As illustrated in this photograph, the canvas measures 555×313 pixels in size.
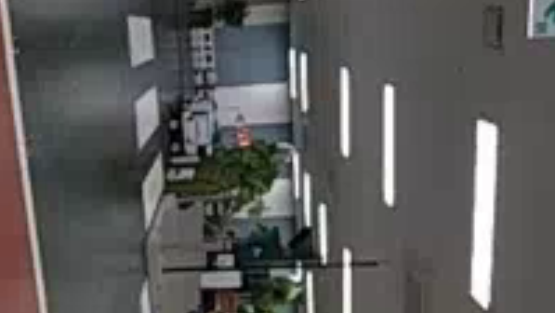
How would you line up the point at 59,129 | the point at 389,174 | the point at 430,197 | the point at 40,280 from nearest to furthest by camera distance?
the point at 40,280, the point at 59,129, the point at 430,197, the point at 389,174

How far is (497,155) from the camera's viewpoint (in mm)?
4073

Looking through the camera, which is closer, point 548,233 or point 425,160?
point 548,233

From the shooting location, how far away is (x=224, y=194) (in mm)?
9039

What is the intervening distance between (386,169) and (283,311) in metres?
5.153

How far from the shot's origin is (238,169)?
9.354 metres

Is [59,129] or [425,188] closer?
[59,129]

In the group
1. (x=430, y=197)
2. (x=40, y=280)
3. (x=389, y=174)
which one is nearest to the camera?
(x=40, y=280)

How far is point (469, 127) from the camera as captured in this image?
4498mm

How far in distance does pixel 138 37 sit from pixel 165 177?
246.6 cm

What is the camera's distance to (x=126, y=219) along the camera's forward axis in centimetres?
562.5

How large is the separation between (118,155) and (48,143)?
1.997m

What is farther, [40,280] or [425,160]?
[425,160]

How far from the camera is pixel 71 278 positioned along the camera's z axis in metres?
3.695

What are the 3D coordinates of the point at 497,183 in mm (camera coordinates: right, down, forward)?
(1347, 169, 4096)

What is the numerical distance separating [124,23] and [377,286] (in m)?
4.162

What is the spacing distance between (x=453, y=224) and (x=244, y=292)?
21.674 feet

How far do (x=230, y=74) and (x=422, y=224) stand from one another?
606.3 centimetres

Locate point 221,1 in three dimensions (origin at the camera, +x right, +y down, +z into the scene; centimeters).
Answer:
(-104.0, -279.3, 1094.6)

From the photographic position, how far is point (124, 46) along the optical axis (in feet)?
19.580

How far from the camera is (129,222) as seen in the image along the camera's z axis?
18.770 ft

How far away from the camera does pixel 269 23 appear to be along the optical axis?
36.250 feet

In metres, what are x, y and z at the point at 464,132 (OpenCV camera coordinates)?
(1.294, -0.166, 4.619)
